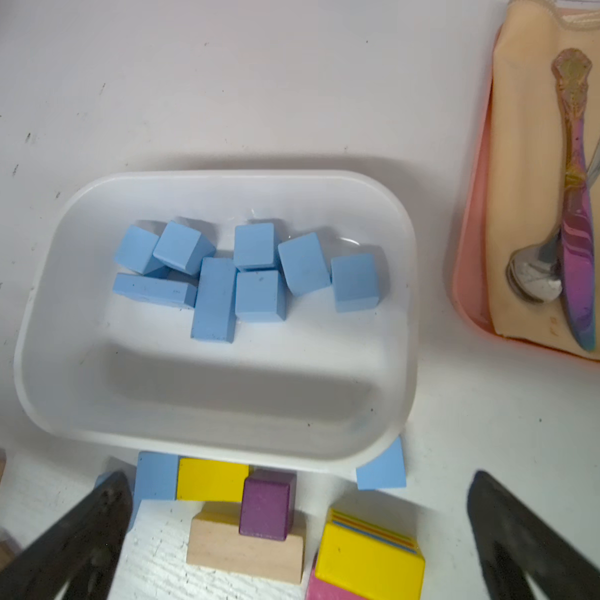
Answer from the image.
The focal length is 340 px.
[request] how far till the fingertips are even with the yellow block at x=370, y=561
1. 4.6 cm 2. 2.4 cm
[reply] 1.
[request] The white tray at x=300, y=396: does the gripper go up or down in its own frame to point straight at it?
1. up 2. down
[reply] 2.
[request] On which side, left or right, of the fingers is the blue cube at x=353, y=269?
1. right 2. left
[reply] 1.
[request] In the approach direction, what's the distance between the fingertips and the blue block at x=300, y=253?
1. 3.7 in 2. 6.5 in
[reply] 2.
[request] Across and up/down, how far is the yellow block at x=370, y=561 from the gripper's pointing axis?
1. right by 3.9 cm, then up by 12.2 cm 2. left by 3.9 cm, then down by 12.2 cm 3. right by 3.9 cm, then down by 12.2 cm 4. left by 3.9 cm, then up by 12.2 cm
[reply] 3.
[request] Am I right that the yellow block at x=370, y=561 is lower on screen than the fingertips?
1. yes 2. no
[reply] 1.
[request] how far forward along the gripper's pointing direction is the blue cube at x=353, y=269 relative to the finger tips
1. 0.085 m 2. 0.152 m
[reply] 2.
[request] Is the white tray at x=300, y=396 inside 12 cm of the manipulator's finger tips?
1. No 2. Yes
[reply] 1.
